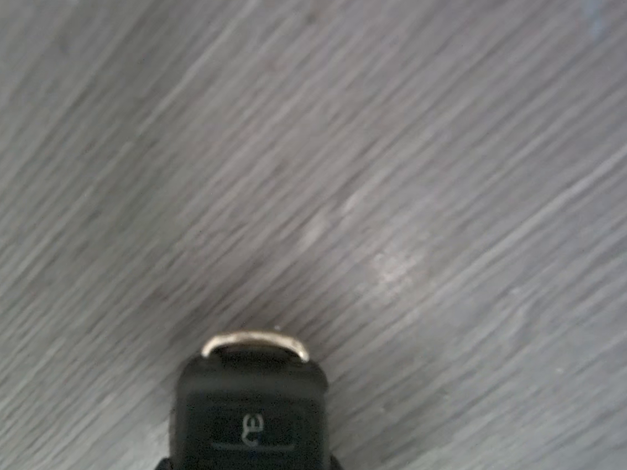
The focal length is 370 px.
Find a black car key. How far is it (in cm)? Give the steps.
Pixel: (250, 445)
Edges: (171, 461), (329, 461)
Size in pixels = 329 − 171 = 158 px
Real size ≈ 3.3 cm
Distance = focal length × real size / size in pixels = 370 × 3.3 / 158 = 7.7 cm
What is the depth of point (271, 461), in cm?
7.6
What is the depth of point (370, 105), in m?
0.073
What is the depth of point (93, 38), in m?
0.073
